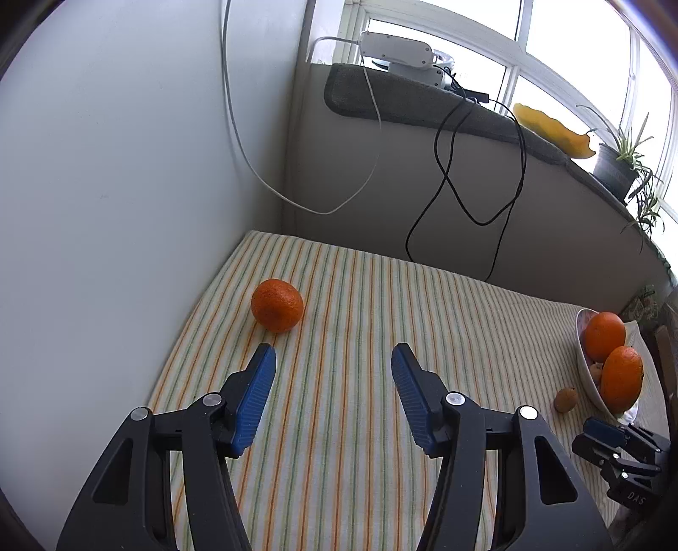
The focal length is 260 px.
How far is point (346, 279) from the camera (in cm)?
23.5
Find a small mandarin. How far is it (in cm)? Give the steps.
Pixel: (276, 310)
Opposite edges: (256, 287), (297, 323)
Apparent size = √((297 − 256)² + (323 − 287)²) = 55 px
True size ≈ 3.8 cm
Distance = focal length × true size ÷ apparent size = 260 × 3.8 ÷ 55 = 18.0 cm
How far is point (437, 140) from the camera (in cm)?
30.4
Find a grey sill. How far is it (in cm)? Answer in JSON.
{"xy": [424, 102], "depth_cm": 29.0}
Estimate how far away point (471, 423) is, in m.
0.06
